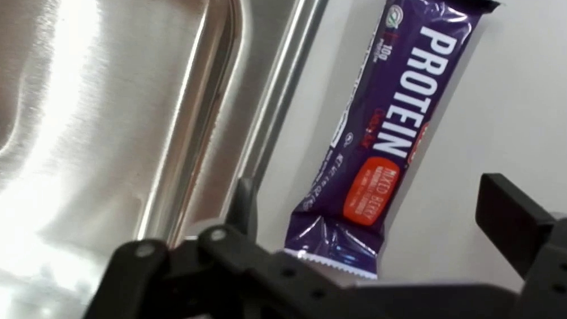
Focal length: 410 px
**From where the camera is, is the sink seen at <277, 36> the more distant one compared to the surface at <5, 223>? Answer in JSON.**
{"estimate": false}

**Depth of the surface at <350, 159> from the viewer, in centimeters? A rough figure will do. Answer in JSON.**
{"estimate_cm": 19}

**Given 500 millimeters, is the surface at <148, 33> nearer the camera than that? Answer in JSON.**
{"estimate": true}

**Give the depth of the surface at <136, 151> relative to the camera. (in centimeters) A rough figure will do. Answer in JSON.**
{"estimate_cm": 33}

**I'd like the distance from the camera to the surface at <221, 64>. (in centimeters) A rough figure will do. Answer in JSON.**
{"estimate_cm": 28}

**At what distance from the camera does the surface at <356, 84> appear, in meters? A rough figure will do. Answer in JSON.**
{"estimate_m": 0.19}

